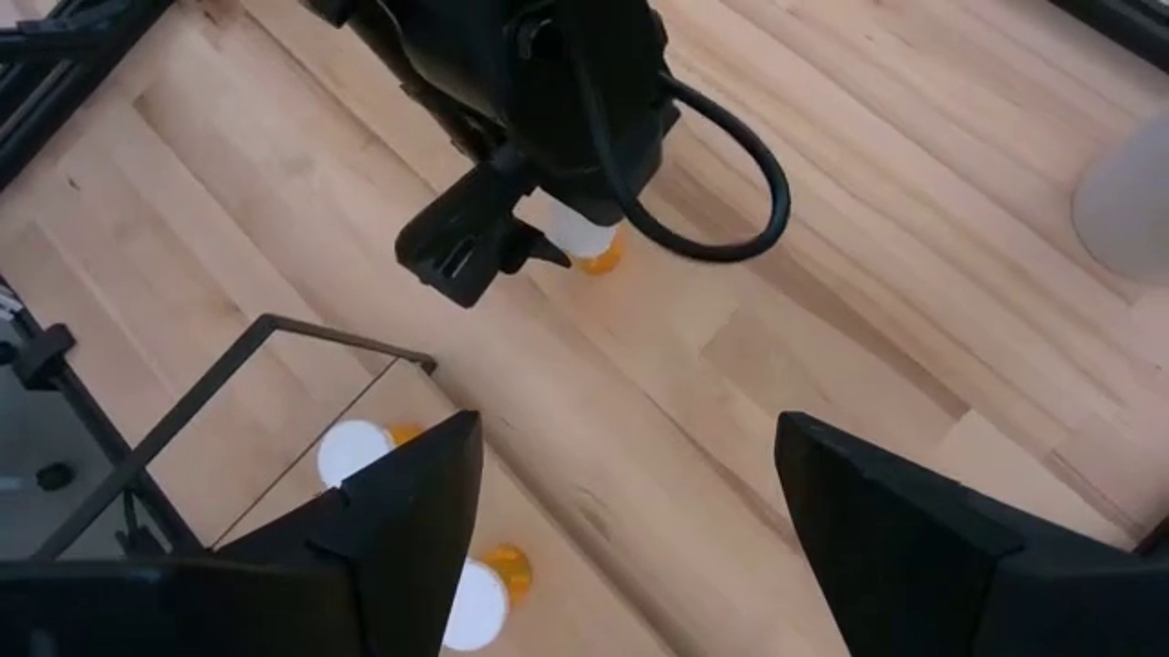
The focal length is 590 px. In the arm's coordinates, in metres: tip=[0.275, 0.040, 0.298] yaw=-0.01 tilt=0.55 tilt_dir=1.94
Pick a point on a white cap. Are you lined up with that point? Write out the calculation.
White cap: at (355, 444)
Spot straight below the gripper: (696, 425)
Gap right in the picture ≈ -0.186 m
Gap up in the picture ≈ -0.010 m
Picture right, in the arm's axes = (cos(yaw), sin(yaw)) = (cos(-0.01), sin(-0.01)) = (1.000, -0.010)
Picture up, in the arm's axes = (-sin(yaw), cos(yaw)) = (0.010, 1.000)
Move = gap right × picture right + gap up × picture up = -0.186 × (1.000, -0.010) + (-0.010) × (0.010, 1.000) = (-0.186, -0.008) m
New position = tip + move = (0.275, 0.040) + (-0.186, -0.008) = (0.089, 0.032) m
Distance to move = √((-0.186)² + (-0.008)²) = 0.186 m
Lined up (within 0.02 m)? 0.186 ≥ 0.02, so no
